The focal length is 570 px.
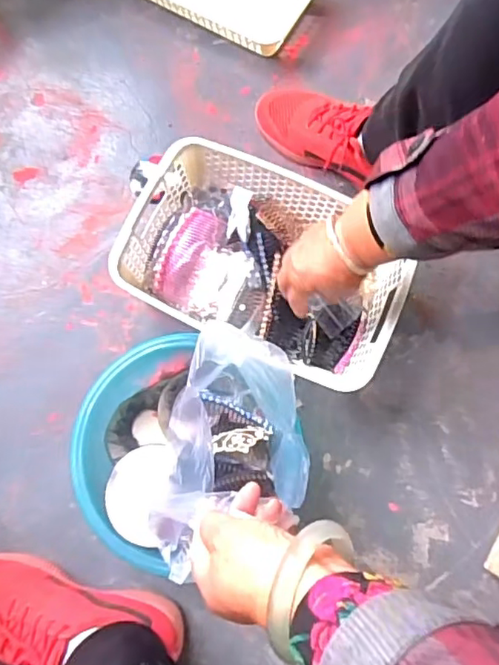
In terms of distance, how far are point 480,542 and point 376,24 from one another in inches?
26.06

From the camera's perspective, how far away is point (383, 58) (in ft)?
2.405

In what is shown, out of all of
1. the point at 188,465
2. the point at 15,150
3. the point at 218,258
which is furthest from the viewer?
the point at 15,150

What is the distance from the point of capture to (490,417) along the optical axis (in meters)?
0.671

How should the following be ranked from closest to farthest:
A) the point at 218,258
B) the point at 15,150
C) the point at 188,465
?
the point at 188,465 < the point at 218,258 < the point at 15,150

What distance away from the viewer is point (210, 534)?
0.381 m

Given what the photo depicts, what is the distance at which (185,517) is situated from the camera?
434 millimetres

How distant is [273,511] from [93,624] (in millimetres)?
249

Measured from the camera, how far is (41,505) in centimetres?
65.0

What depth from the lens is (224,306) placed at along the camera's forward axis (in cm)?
64.6

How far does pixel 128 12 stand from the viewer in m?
0.756

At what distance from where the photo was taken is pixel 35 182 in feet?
2.351

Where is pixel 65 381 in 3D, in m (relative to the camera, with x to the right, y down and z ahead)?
(-0.215, 0.052, 0.671)

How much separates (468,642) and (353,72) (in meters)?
0.666

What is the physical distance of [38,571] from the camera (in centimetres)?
60.8

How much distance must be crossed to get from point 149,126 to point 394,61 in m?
0.342

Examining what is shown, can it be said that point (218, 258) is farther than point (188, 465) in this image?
Yes

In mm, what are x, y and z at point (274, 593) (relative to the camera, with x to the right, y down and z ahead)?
(13, 139, 330)

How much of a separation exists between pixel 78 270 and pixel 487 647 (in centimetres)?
56.5

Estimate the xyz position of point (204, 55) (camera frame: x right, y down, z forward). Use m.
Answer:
(-0.063, -0.381, 0.736)

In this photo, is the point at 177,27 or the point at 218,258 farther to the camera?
the point at 177,27

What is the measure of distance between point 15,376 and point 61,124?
334mm

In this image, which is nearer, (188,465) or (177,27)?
(188,465)
